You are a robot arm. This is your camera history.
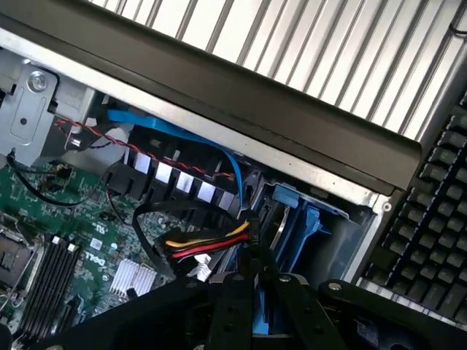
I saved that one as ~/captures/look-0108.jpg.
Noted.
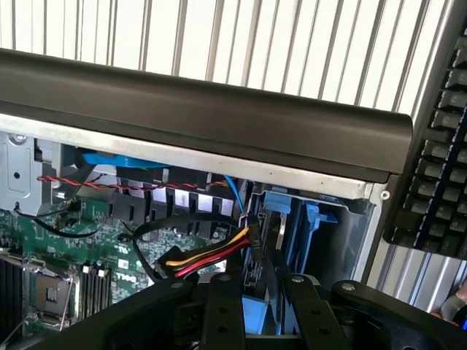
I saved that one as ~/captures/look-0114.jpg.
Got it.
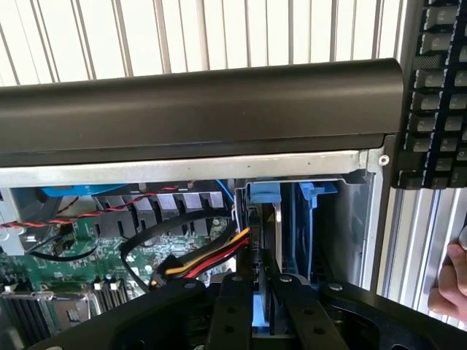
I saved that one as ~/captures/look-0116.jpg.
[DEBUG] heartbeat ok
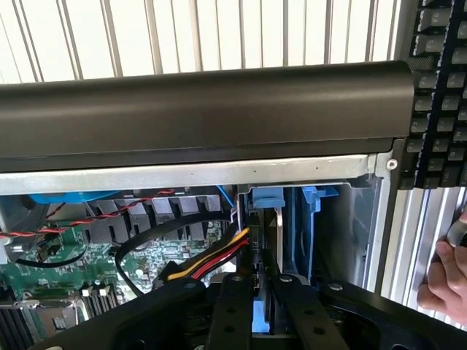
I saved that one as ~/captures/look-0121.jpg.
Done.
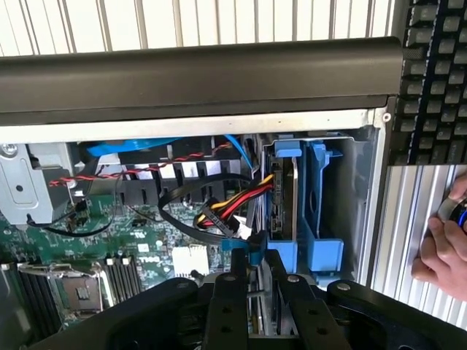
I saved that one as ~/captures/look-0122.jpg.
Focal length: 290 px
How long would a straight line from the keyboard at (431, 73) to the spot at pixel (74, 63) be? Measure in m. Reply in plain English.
Roughly 0.32 metres in a straight line.
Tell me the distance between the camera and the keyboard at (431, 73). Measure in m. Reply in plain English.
Estimated at 0.29 metres.
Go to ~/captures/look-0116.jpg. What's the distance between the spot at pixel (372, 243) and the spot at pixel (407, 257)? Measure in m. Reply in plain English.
Around 0.25 metres, point to point.
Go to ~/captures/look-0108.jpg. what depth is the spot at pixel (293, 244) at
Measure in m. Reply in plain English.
Approximately 0.22 metres.
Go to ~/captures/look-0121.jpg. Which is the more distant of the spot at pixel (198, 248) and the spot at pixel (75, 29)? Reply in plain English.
Farther: the spot at pixel (198, 248)
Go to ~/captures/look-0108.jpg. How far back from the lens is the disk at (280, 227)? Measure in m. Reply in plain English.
I'd say 0.20 metres.
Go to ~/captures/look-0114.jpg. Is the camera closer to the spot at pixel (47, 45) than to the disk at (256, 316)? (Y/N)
N
